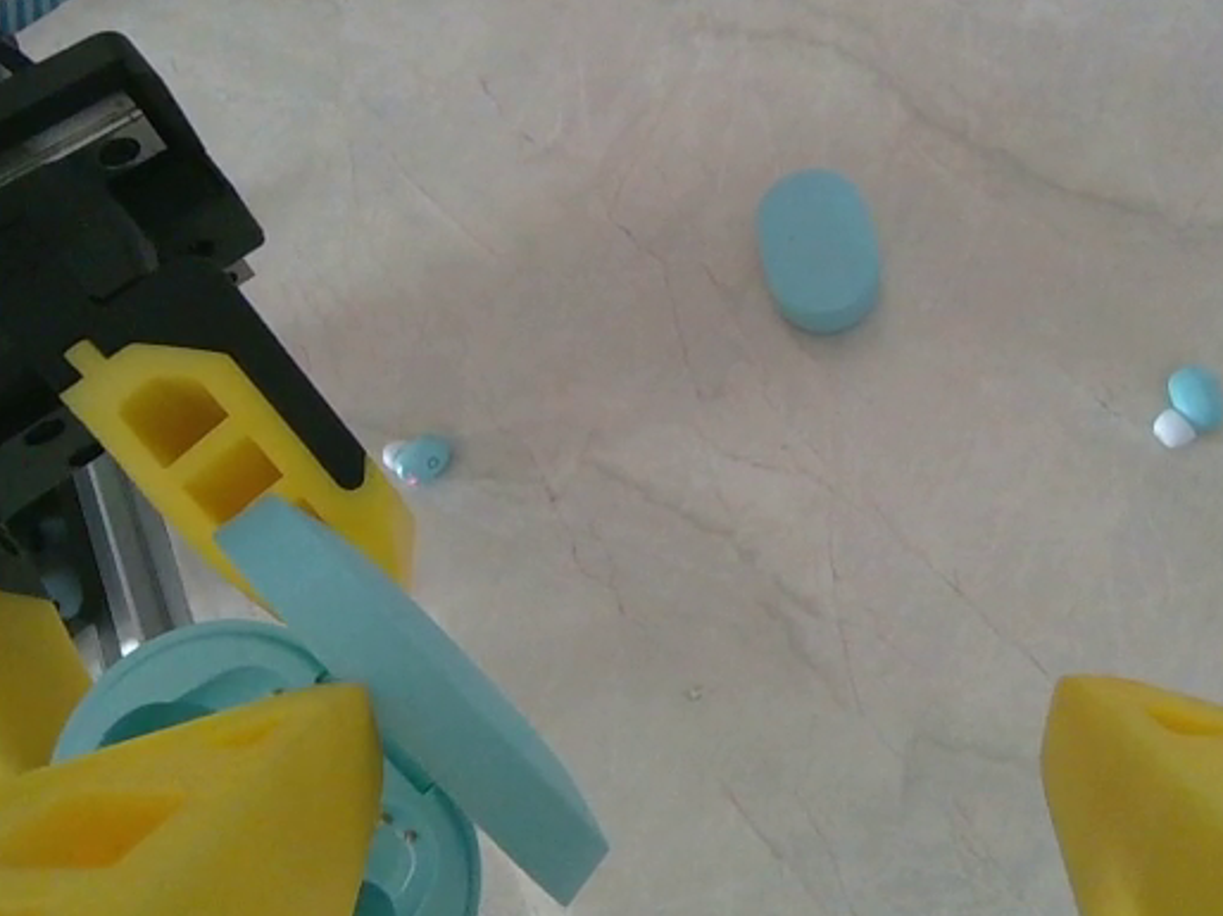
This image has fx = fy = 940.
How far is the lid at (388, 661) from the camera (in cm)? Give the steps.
Physical span: about 5.9 cm
Opposite edges: (244, 512), (591, 871)
Span in the image = sqrt((591 - 244)^2 + (871 - 512)^2) = 499 px
Depth = focal length * physical span / span in the image = 940 * 5.9 / 499 = 11.1 cm
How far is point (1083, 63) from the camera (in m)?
0.363
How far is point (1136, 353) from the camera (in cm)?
31.9
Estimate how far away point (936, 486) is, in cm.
31.9
